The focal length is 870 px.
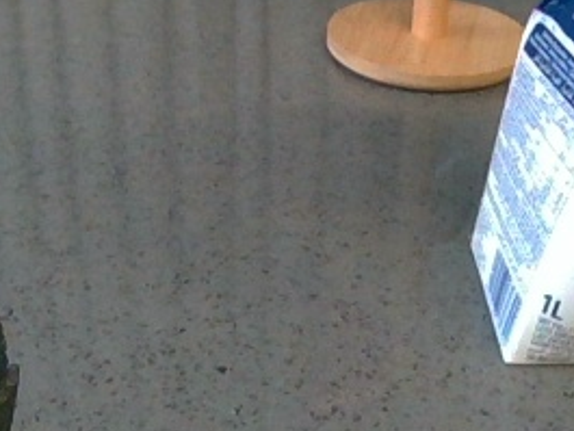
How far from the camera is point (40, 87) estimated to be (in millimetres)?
496

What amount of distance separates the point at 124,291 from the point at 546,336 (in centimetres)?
15.9

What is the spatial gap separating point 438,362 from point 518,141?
84mm

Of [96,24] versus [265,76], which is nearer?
[265,76]

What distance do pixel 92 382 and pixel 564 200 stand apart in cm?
17.0

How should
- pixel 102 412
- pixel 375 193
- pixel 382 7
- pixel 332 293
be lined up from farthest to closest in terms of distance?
pixel 382 7 → pixel 375 193 → pixel 332 293 → pixel 102 412

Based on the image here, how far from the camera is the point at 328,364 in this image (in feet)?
1.023

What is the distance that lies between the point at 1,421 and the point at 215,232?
0.282 meters

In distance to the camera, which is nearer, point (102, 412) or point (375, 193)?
point (102, 412)

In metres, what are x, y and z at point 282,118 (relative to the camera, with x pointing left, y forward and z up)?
(0.003, 0.471, 0.054)

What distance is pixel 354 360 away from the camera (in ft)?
1.031

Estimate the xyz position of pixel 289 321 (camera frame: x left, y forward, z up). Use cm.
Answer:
(-0.1, 33.0, -3.9)

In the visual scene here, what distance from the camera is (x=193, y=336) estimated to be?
0.322m

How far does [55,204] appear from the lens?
39.3 centimetres

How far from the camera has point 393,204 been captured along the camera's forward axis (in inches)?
15.76

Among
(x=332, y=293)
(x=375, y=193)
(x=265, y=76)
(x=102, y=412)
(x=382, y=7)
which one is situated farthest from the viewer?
(x=382, y=7)

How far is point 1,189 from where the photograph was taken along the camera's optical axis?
403 millimetres

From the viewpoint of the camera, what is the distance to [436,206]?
0.399 m

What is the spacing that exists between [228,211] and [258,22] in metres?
0.237

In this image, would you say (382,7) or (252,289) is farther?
(382,7)

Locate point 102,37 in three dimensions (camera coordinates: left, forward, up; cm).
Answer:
(12.2, 56.2, 11.7)

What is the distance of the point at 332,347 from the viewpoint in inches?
12.58

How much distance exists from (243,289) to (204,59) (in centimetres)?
23.0
